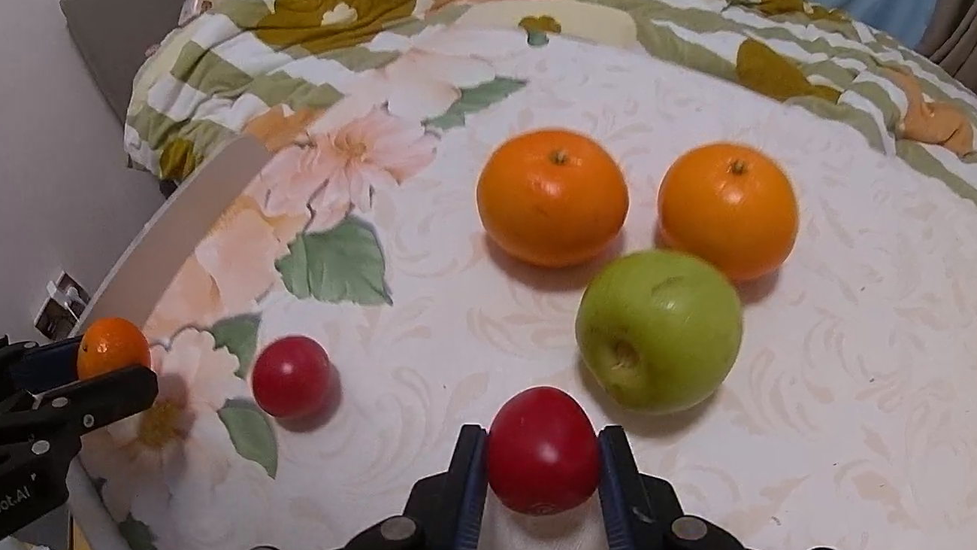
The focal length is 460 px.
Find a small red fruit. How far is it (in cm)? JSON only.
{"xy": [544, 460], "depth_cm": 10.7}
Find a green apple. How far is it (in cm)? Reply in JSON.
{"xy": [659, 331], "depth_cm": 12.6}
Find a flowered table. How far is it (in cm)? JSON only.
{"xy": [839, 384], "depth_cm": 15.9}
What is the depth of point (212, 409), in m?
0.16
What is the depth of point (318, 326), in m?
0.18
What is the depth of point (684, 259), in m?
0.14
